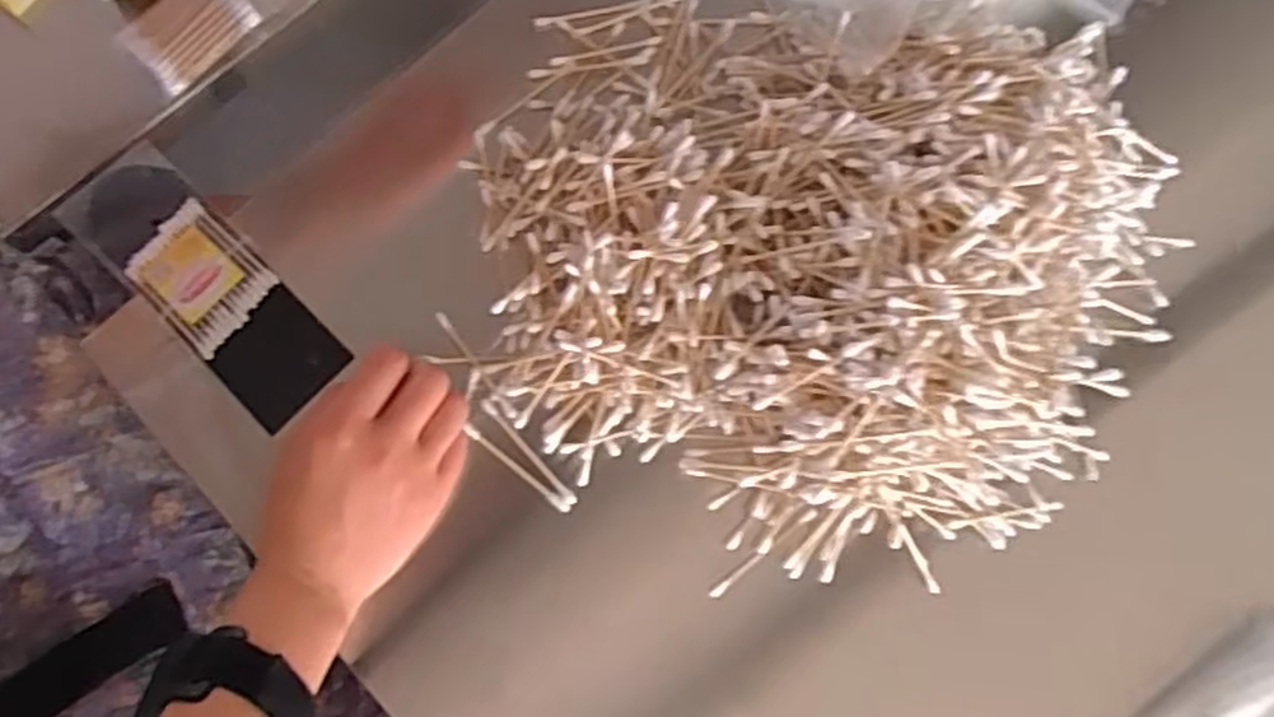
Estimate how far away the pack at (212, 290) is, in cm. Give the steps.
Endpoints: (154, 233), (244, 324)
Real size ≈ 7.2 cm
Apparent size = √((244 - 154)² + (324 - 233)²) = 128 px
Focal length ≈ 890 px
Depth = focal length · real size / apparent size = 890 · 7.2 / 128 = 50.1 cm
